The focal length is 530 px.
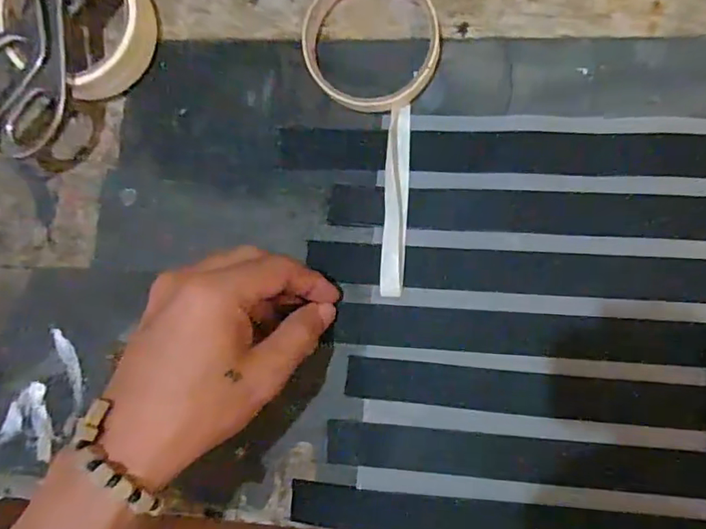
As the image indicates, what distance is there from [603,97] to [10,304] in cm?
40.2

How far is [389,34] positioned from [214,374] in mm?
231

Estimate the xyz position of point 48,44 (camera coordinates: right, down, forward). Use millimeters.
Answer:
(-183, -134, 367)

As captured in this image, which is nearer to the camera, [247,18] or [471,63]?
[471,63]

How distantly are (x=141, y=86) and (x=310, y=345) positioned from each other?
215mm

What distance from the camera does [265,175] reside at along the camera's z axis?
0.355 m

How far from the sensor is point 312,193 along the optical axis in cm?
34.5

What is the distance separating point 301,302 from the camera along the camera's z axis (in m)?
0.314

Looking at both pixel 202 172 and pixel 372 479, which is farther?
pixel 202 172

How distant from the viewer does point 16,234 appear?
0.392 m

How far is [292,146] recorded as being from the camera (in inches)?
13.86

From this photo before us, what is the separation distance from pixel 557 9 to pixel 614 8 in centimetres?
3.4

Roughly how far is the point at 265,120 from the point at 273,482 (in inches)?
9.00

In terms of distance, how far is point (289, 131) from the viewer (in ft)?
1.157

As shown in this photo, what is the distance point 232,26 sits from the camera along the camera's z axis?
0.365 metres

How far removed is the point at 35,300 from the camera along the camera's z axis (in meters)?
0.385

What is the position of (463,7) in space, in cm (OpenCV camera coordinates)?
(7.0, -15.8, 32.9)

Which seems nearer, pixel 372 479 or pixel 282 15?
pixel 372 479

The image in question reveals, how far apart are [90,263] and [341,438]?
0.667ft

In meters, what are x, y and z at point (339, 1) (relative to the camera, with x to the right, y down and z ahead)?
(-0.005, -0.163, 0.343)

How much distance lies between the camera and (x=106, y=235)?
37.7 cm
